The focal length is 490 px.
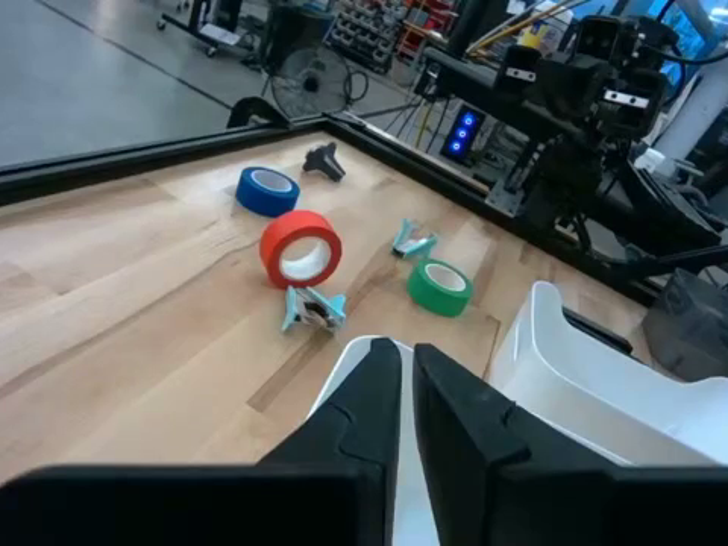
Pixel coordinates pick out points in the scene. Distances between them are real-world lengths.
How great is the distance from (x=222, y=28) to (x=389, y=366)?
12.746 feet

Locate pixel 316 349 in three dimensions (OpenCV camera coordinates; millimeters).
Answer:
(-33, 53, 340)

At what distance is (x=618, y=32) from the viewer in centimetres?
49.5

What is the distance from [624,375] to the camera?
420 mm

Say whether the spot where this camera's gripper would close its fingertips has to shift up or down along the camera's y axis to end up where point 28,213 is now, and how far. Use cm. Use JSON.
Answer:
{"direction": "up", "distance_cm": 6.2}

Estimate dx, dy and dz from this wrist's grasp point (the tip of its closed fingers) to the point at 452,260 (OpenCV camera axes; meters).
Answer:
(0.093, -0.035, 0.460)

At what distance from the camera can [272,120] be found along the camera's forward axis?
2.311 feet

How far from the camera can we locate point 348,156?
713mm

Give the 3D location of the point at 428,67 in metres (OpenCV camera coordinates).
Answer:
(0.159, -0.507, 1.214)

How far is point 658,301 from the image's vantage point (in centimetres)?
65.4

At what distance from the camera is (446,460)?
3.03 inches

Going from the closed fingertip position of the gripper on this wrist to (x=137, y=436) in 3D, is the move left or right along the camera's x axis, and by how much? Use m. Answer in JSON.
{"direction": "left", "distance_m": 0.123}

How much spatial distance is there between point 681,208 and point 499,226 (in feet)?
1.556

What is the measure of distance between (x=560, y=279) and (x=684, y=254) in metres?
0.264

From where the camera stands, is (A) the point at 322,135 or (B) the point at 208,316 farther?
(A) the point at 322,135

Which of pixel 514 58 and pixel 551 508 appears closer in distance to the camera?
pixel 551 508

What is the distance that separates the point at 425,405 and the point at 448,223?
1.899 feet

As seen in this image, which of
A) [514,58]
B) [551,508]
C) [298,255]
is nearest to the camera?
[551,508]

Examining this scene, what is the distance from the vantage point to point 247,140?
24.05 inches

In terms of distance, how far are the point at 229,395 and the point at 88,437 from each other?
0.075 meters

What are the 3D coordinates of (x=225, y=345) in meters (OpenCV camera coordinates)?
(-0.089, 0.046, 0.313)

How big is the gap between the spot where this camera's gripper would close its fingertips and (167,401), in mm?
200

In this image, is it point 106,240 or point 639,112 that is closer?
point 106,240

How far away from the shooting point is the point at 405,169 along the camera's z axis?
761mm

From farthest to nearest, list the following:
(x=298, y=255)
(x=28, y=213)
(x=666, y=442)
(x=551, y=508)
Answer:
(x=298, y=255) → (x=28, y=213) → (x=666, y=442) → (x=551, y=508)

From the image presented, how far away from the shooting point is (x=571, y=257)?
723 mm

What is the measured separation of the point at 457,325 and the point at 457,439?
389 mm
